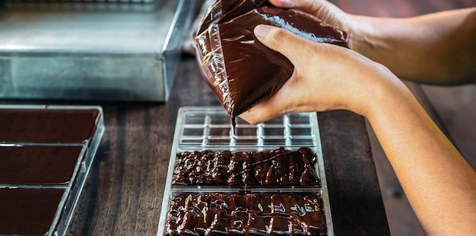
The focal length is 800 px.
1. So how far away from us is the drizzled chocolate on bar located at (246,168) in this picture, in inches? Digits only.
33.9
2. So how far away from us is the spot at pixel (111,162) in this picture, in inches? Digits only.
35.7
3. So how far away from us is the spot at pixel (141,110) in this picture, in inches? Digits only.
39.4
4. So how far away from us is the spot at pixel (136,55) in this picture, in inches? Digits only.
38.1
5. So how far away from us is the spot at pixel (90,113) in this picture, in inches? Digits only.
37.0
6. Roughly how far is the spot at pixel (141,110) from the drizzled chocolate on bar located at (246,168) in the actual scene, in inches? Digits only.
7.9
